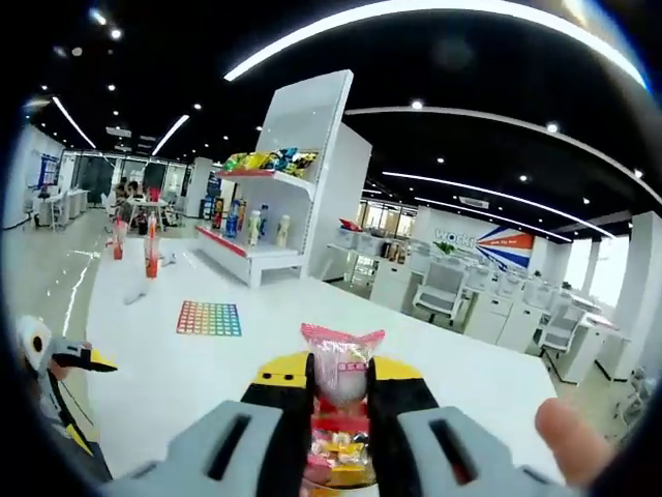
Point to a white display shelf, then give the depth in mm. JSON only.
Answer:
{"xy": [319, 114], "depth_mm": 1129}

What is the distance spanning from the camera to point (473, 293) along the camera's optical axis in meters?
2.06

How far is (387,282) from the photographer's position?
7.874 feet

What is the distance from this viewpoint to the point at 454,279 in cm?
198.0

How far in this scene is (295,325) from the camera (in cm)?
71.3

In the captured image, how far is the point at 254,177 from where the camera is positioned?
0.99 meters

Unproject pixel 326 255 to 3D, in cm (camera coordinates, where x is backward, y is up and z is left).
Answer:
(-321.9, -8.0, 20.9)

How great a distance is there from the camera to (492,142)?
248.1 centimetres

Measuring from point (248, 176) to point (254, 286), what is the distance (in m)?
0.55

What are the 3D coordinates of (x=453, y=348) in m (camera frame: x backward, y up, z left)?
(-0.719, -0.392, -0.449)

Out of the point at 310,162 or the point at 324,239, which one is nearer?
the point at 310,162

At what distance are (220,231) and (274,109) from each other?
1006 mm

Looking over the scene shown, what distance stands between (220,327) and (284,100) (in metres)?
1.54

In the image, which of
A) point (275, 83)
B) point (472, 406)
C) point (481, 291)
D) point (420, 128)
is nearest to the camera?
point (472, 406)

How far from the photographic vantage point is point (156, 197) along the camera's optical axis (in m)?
4.05

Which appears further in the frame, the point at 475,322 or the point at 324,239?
the point at 324,239

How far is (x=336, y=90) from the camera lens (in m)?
1.07

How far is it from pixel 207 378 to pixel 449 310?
7.249ft
